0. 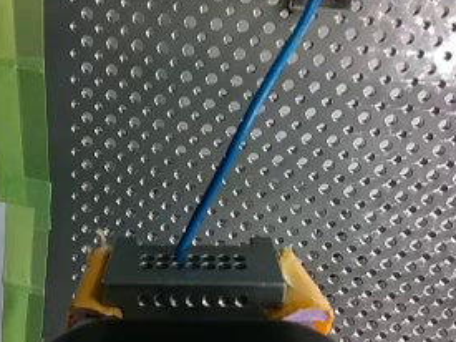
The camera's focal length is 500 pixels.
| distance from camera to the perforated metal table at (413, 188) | 41 centimetres |
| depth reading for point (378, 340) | 46 centimetres |
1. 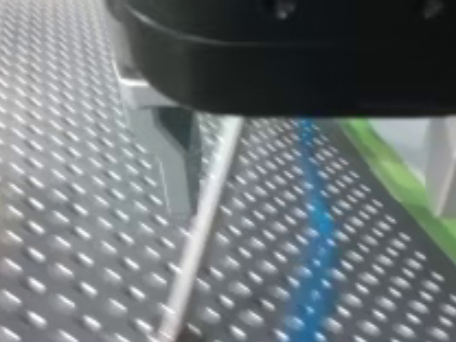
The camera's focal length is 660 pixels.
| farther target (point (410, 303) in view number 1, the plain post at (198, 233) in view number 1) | point (410, 303) in view number 1 |
